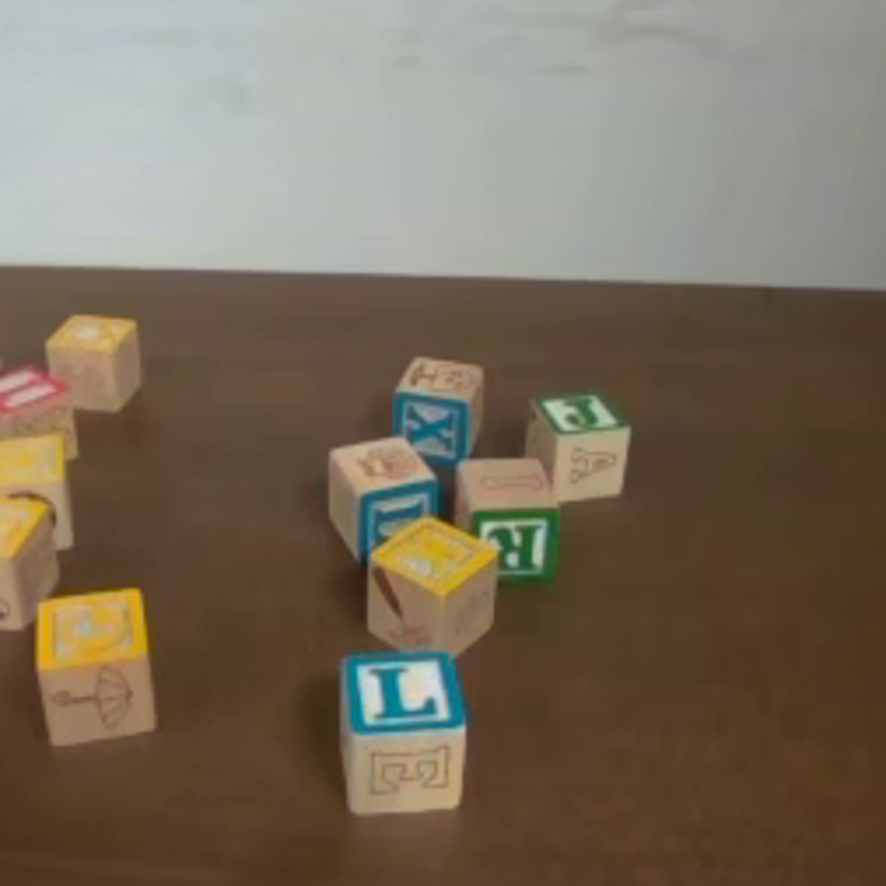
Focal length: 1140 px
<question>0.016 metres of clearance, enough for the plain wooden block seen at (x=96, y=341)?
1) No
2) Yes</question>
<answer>1)</answer>
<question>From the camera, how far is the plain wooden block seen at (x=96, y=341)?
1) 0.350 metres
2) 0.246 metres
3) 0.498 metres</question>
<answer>3)</answer>
